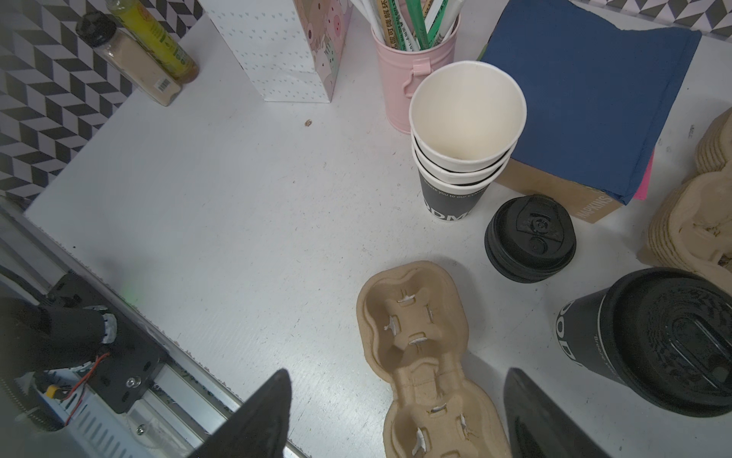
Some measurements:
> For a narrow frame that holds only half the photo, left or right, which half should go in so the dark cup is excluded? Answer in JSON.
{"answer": "left"}
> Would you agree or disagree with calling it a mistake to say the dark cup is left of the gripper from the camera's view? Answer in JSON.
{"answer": "agree"}
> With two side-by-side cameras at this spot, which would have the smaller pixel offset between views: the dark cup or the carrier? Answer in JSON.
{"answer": "the carrier"}
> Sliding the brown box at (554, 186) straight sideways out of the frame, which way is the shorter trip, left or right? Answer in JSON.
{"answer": "right"}
